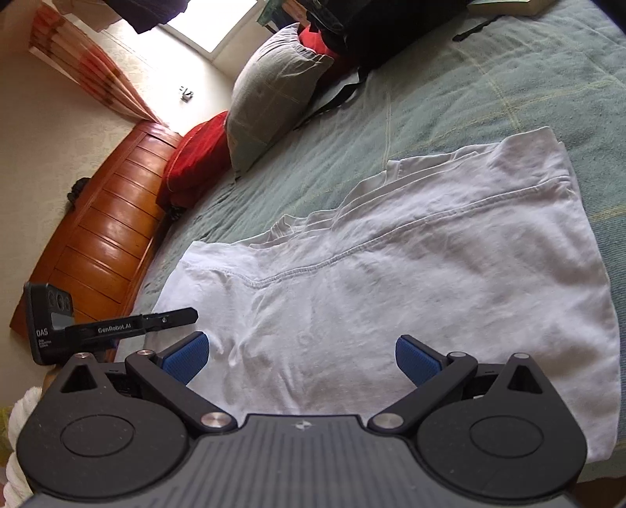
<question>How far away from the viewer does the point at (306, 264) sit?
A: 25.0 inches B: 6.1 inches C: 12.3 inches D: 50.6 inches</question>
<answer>C</answer>
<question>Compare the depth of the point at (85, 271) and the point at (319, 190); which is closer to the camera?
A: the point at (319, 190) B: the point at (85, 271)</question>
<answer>A</answer>
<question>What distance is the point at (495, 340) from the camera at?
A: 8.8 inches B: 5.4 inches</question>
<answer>B</answer>
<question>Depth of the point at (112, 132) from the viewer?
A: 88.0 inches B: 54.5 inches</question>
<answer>B</answer>
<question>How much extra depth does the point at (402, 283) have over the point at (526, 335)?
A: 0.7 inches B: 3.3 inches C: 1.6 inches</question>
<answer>B</answer>
